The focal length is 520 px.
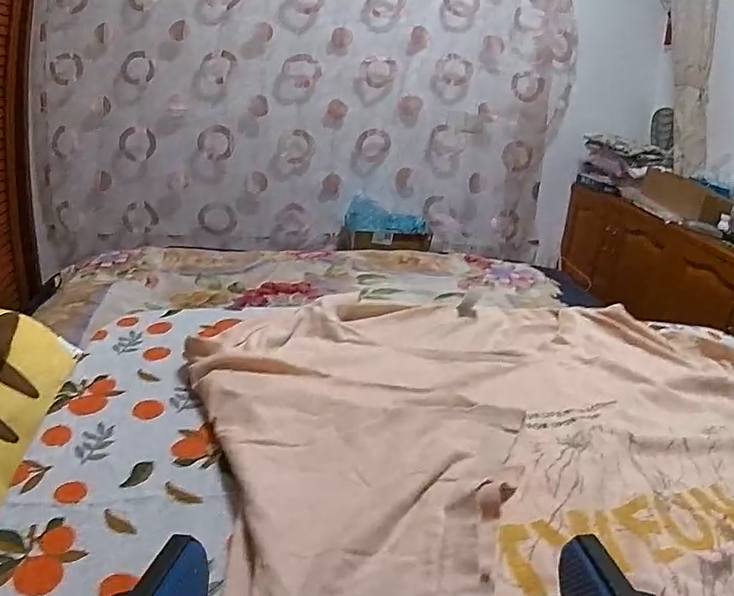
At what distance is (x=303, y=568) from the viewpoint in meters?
0.187

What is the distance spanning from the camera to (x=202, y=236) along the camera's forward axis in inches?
81.53

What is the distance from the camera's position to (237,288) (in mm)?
1227

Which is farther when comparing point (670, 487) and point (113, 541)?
point (670, 487)

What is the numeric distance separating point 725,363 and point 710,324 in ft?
4.259

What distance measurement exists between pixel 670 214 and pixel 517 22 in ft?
3.404

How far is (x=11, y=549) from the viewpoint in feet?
0.579

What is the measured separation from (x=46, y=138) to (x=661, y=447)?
226.2cm

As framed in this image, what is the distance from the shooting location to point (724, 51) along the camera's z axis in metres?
1.684

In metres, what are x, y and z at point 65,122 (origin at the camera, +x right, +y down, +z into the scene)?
(-1.209, -0.786, 1.771)

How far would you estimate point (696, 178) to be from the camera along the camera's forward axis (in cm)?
185.7

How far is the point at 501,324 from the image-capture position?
441 millimetres

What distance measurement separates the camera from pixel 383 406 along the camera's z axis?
30.6 centimetres

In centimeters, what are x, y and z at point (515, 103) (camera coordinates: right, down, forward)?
(62.3, -87.4, 207.5)

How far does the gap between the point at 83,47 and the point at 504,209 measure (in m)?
1.929

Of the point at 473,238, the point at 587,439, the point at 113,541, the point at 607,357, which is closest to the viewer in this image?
the point at 113,541

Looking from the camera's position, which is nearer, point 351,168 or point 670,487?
point 670,487

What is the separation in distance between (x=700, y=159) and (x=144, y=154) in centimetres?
231.7

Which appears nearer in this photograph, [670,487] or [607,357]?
[670,487]

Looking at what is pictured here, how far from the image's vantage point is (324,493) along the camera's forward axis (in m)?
0.232

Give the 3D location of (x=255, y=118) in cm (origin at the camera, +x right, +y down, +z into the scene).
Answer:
(-44.0, -73.6, 195.2)

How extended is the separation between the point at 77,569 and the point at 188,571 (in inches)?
5.16

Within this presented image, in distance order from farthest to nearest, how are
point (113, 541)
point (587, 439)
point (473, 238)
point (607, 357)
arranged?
point (473, 238) → point (607, 357) → point (587, 439) → point (113, 541)
